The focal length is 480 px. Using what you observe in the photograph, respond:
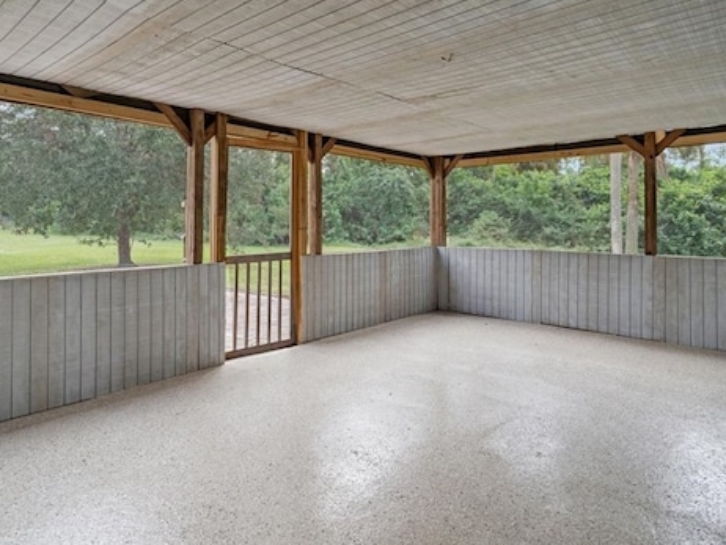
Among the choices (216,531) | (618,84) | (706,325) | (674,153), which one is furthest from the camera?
(674,153)

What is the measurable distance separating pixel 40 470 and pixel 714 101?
18.3ft

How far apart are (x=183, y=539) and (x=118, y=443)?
1.12 metres

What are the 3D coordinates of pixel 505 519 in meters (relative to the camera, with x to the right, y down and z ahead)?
(0.64, 1.12, 2.38)

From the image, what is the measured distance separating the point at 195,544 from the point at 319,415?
1477 millimetres

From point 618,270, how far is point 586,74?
3.42 m

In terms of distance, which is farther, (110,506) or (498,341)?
(498,341)

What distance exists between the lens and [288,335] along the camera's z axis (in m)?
5.60

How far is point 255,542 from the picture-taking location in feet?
6.93

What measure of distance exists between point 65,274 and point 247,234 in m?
1.87

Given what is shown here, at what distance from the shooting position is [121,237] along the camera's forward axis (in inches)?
156

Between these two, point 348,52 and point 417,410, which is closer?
point 348,52

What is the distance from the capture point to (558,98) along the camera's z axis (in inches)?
159

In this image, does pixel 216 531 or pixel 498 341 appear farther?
pixel 498 341

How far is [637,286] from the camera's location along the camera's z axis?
238 inches

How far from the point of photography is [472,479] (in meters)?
2.72

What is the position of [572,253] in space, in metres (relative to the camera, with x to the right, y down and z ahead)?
(2.69, -0.27, 6.49)

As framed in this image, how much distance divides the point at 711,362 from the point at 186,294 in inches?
200

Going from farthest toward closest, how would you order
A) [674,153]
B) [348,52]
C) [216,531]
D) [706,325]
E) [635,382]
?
[674,153] > [706,325] > [635,382] > [348,52] > [216,531]

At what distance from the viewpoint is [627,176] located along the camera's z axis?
10.6 metres

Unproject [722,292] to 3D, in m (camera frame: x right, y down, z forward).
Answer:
(3.81, 0.19, 5.53)

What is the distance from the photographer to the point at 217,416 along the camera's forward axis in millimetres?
3399

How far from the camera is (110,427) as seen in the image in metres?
3.16
